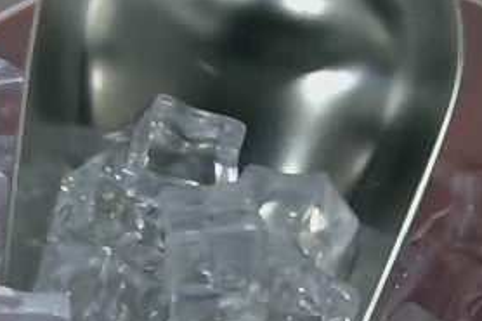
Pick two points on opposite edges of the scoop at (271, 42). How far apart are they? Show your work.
True span ≈ 9.8 cm
Edges: (38, 8), (460, 70)
Span in the image = √((460 − 38)² + (70 − 8)²) = 427 px
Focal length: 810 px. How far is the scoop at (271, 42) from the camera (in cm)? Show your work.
Distance = focal length × true span ÷ span in the image = 810 × 9.8 ÷ 427 = 18.6 cm
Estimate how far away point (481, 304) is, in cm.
24.3
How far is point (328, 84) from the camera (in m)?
0.198
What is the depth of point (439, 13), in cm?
18.9
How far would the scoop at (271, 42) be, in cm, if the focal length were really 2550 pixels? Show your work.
Distance = focal length × true span ÷ span in the image = 2550 × 9.8 ÷ 427 = 58.5 cm
